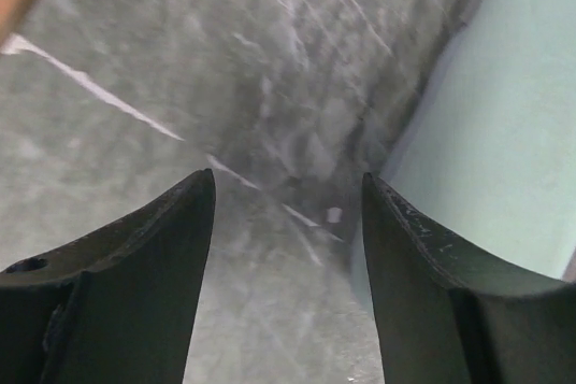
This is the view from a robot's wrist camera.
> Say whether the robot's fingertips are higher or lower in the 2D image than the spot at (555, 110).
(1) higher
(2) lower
2
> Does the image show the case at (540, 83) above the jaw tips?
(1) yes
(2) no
1
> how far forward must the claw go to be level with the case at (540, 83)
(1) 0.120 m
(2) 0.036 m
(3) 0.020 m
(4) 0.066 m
2
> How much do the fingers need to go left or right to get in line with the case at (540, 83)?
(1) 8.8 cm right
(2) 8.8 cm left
1
